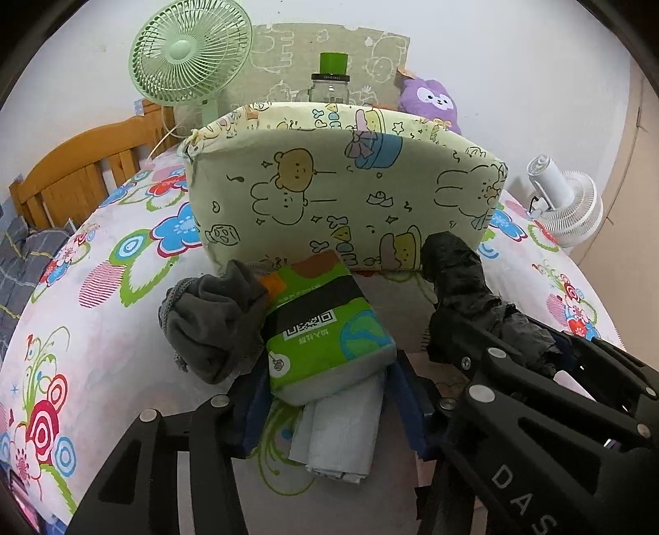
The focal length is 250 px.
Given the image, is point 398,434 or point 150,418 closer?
point 150,418

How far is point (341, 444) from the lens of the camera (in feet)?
0.284

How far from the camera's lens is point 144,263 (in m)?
0.174

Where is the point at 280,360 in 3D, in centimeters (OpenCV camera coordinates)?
(-2.1, 2.9, 9.8)

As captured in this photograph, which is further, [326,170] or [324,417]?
[326,170]

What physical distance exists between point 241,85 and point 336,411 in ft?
2.111

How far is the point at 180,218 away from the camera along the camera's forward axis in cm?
22.0

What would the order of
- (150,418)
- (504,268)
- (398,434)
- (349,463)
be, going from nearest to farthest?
(150,418)
(349,463)
(398,434)
(504,268)

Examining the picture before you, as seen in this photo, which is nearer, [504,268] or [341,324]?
[341,324]

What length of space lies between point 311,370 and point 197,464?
55 millimetres

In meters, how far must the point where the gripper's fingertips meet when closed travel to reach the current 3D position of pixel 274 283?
0.048

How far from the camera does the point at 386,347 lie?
0.095 meters

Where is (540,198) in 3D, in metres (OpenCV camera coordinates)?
(0.604, -0.258, 0.517)

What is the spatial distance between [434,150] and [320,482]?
0.170 meters

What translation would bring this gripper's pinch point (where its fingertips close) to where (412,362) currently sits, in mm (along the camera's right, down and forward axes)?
(45, 7, 2)

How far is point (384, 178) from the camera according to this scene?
0.123m

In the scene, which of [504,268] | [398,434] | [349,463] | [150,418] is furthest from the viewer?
[504,268]

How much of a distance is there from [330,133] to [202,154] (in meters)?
0.063

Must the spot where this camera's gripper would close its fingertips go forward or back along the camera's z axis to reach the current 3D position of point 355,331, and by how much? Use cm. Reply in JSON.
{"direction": "back", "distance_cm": 3.0}

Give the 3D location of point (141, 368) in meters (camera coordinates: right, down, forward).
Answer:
(-0.114, 0.049, 0.114)

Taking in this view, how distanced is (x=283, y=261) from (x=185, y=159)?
0.088m

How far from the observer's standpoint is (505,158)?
22.71 inches

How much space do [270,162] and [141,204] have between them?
0.259 m

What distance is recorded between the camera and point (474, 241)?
161 mm

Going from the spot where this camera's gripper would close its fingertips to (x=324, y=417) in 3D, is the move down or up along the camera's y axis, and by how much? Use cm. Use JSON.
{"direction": "down", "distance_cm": 1.8}

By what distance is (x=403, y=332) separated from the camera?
14.8 cm

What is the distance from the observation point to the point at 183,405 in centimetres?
10.6
